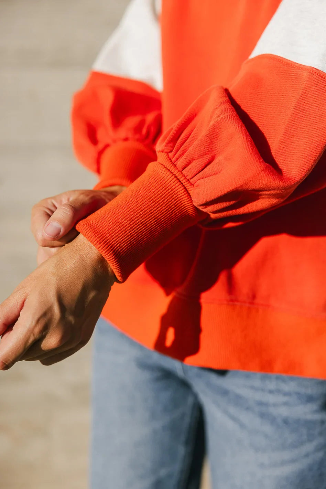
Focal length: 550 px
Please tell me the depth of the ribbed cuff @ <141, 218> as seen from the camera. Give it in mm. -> 496 millimeters, roughly.
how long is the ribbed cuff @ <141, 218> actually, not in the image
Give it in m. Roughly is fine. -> 0.10 meters or so.
